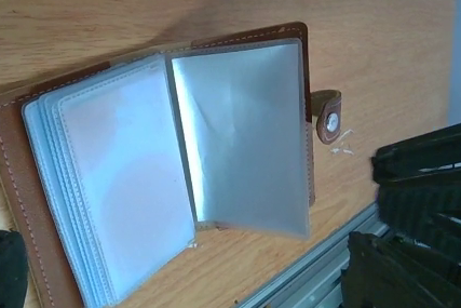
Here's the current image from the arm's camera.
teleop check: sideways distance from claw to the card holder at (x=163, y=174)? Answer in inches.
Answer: For the card holder at (x=163, y=174): 0.4 inches to the left.
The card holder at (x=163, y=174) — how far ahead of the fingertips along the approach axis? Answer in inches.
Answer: The card holder at (x=163, y=174): 3.5 inches.
